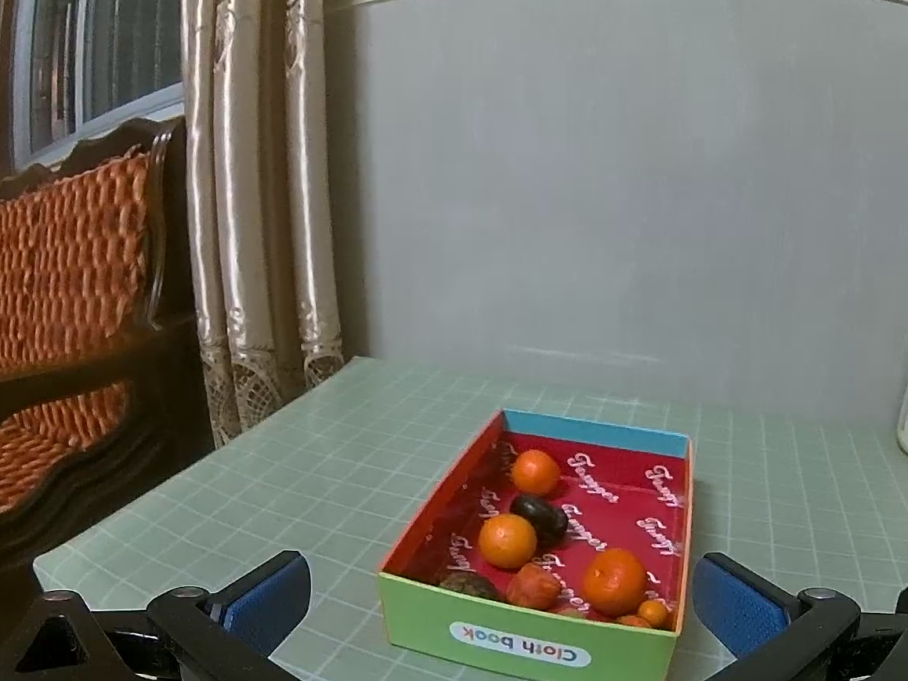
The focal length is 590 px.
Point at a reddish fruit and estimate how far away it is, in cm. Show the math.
Pixel: (533, 586)
Edge pixels: (511, 579), (557, 600)
Size in pixels = √((557 - 511)² + (600 - 579)²) = 51 px
Physical size ≈ 3.2 cm
Depth = focal length × physical size / size in pixels = 590 × 3.2 / 51 = 37.0 cm
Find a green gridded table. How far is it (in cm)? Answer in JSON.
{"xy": [857, 494], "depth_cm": 47.6}
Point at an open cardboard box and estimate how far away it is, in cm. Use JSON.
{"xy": [528, 647], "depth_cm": 29.1}
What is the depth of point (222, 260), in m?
0.701
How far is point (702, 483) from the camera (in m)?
0.505
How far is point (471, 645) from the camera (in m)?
0.303
